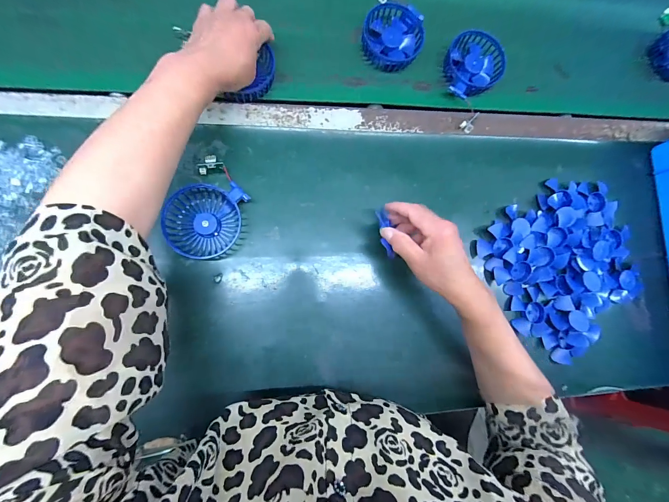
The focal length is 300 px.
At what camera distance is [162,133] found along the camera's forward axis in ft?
0.878

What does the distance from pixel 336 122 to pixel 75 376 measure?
0.392m

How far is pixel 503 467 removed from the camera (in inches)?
12.13

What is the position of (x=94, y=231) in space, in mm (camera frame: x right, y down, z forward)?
(-174, -14, 216)

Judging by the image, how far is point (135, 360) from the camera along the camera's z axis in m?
0.207

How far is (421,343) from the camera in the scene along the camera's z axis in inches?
16.42

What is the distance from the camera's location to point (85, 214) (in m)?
0.214

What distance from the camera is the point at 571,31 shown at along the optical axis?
59.0cm

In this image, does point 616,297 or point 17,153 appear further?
point 616,297

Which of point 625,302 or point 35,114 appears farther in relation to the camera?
point 625,302

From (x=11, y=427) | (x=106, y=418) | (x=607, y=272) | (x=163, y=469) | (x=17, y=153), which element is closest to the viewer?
(x=11, y=427)

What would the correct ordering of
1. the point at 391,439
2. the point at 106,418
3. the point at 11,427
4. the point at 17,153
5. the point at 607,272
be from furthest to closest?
the point at 607,272 > the point at 17,153 > the point at 391,439 > the point at 106,418 > the point at 11,427

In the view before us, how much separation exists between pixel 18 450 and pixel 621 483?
1.867m

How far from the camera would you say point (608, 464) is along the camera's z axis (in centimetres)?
120.8

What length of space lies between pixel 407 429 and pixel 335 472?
85mm

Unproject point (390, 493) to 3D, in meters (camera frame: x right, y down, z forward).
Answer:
(0.043, 0.188, 0.229)

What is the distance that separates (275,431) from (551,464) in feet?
0.882

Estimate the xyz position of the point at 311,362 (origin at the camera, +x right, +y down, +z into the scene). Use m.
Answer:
(-0.030, 0.145, 0.387)

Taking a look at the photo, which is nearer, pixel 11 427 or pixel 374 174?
pixel 11 427

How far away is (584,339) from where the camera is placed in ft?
1.379

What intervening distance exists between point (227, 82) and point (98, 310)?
0.269 metres

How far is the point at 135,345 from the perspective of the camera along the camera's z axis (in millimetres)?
214

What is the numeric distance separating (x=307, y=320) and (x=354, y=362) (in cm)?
8.5
